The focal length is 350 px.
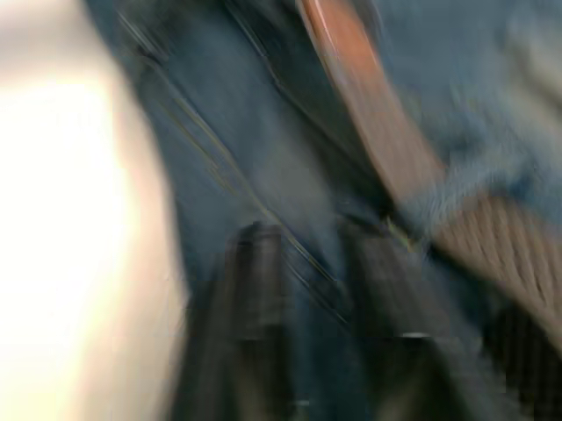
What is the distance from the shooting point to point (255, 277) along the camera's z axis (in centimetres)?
6.8

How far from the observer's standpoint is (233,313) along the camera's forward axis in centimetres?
6.1

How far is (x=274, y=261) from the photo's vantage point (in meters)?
0.072

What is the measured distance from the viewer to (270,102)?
158 millimetres

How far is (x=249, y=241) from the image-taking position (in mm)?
78

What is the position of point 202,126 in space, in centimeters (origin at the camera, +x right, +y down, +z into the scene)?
(-3.5, -3.7, 15.7)

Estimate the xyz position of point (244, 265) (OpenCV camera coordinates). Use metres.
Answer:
(-0.007, 0.012, 0.071)

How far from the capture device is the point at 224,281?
0.068 meters

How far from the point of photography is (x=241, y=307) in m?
0.062

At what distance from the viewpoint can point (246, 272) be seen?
0.227ft

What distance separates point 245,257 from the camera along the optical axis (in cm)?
7.3

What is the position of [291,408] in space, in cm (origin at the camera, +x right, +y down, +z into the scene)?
(0.2, 3.5, 6.0)
